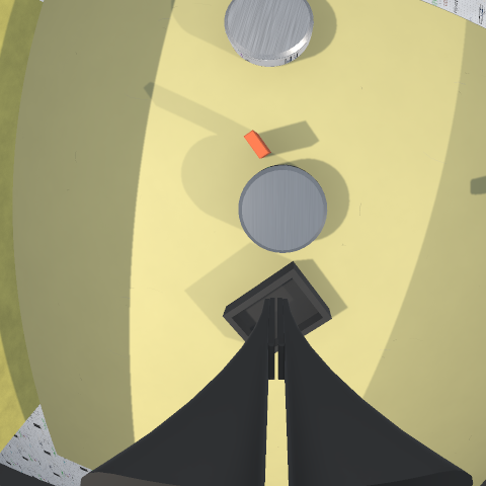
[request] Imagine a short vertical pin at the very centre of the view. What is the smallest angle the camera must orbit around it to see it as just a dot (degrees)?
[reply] 17°
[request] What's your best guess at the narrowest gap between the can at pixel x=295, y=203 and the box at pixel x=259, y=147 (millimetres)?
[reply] 10 mm
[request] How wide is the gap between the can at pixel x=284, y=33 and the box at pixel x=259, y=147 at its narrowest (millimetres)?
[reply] 70 mm
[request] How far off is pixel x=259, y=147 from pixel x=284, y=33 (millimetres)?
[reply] 114 mm
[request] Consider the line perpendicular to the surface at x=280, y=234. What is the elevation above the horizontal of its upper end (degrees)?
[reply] 90°
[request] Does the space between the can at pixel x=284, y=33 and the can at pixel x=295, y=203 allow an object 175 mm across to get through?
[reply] No
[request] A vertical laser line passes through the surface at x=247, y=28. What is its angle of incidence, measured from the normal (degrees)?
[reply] 0°
